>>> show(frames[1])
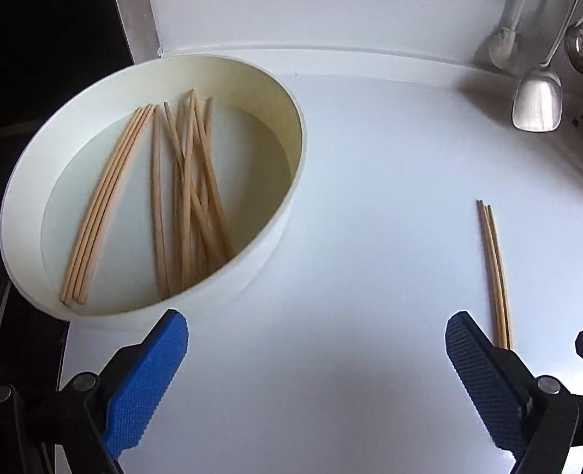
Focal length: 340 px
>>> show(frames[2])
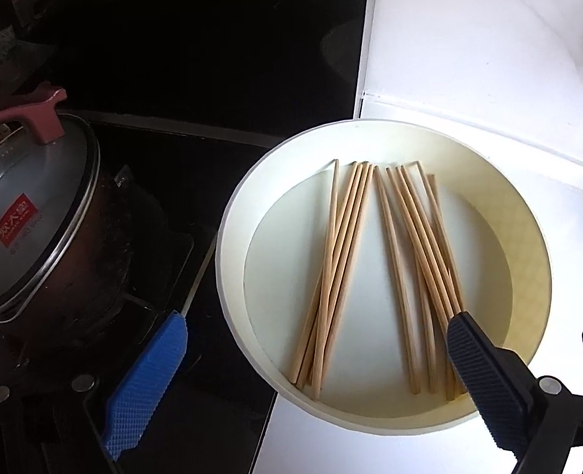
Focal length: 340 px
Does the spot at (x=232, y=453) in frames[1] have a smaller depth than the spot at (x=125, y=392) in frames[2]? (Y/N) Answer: N.
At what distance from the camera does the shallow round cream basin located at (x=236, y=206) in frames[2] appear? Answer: 27.3 cm.
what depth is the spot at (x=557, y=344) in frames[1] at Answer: 22.9 cm.
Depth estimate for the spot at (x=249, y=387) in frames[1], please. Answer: 22.9 cm.
